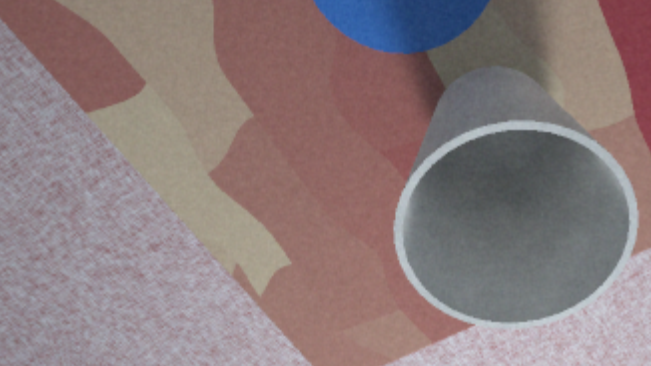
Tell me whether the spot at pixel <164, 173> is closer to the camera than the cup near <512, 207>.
No.
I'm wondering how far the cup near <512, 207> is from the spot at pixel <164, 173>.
183 mm.
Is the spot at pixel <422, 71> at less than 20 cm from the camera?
No.
